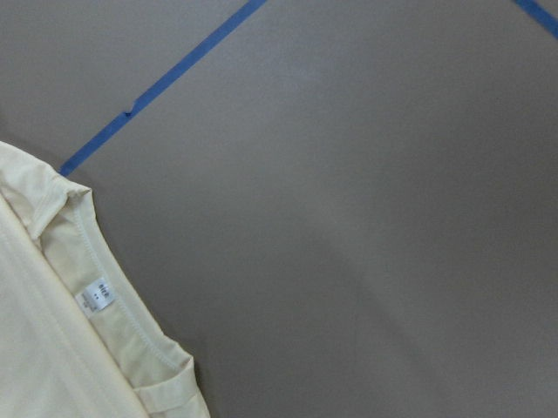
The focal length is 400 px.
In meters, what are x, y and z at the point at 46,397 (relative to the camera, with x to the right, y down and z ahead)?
(-0.170, 0.138, 0.292)

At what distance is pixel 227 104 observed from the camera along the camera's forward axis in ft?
0.99

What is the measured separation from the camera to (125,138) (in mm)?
312

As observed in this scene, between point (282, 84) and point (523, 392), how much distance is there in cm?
25.7

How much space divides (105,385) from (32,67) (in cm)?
26.0

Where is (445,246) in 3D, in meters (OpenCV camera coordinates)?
(0.109, 0.026, 0.265)

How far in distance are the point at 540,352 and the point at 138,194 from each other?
29.1 cm

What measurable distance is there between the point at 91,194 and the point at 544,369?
0.33 m

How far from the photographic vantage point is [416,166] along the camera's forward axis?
0.27 meters

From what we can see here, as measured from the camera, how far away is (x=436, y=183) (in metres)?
0.27

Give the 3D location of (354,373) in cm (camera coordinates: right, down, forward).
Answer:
(4.8, 10.8, 26.3)

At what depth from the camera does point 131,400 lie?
0.900ft

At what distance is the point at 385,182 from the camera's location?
0.28m

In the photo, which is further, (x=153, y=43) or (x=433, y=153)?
(x=153, y=43)

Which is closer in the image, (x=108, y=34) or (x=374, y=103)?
(x=374, y=103)

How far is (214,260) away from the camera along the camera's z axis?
28.8 cm

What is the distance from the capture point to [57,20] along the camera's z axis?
1.100 feet

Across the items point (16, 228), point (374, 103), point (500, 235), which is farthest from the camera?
point (16, 228)

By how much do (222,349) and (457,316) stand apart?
0.16 metres

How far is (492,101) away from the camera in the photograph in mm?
272

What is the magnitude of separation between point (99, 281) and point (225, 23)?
8.60 inches

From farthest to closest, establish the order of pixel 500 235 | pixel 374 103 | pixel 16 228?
pixel 16 228 > pixel 374 103 > pixel 500 235
